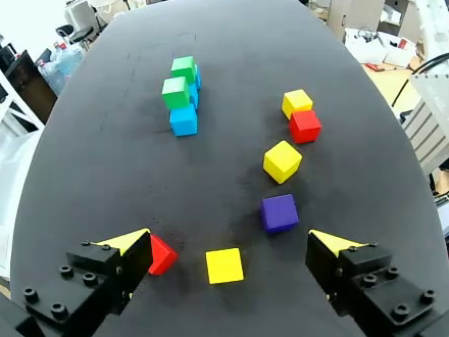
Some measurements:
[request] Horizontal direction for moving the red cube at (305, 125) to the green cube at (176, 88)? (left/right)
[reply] left
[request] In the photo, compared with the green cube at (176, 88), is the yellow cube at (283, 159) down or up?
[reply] down
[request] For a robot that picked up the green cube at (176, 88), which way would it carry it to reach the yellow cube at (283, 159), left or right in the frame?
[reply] right
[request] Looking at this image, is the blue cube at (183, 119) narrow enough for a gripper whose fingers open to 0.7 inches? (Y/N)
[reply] N
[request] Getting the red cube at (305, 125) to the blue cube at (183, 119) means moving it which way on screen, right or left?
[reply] left
